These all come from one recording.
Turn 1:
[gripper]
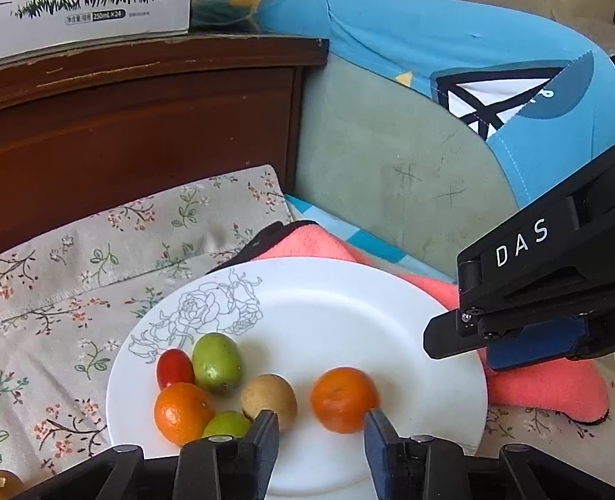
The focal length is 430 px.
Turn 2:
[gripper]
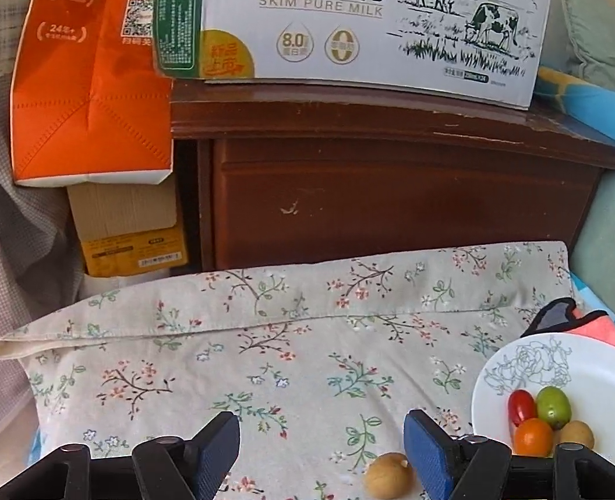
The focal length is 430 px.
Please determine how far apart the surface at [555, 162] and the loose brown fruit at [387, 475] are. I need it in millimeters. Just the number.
367
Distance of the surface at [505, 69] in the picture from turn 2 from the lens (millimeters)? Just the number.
394
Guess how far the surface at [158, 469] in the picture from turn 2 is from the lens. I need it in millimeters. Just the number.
83
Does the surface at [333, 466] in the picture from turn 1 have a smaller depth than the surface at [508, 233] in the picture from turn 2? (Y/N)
Y
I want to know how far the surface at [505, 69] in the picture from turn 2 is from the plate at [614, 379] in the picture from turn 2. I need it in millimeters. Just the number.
319
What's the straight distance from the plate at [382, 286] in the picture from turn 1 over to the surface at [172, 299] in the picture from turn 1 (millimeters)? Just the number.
138
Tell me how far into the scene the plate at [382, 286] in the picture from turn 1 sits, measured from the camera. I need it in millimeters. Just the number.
282
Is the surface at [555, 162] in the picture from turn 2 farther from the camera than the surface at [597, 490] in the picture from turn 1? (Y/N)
Y
